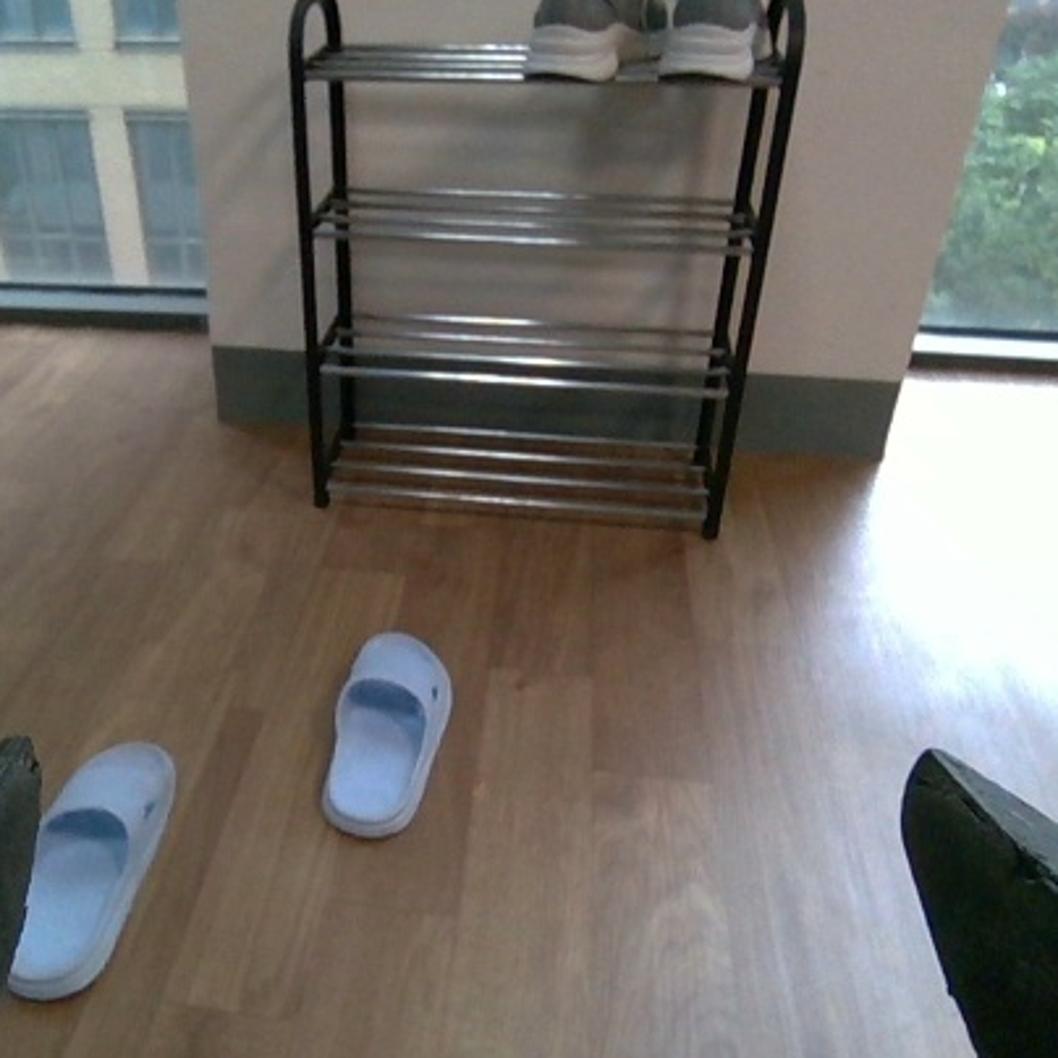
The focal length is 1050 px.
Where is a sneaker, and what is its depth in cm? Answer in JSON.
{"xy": [721, 32], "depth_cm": 93.2}
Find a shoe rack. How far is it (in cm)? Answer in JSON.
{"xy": [682, 373], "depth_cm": 129.3}
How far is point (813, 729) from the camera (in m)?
0.889
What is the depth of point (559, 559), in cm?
111.8
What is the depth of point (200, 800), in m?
0.832
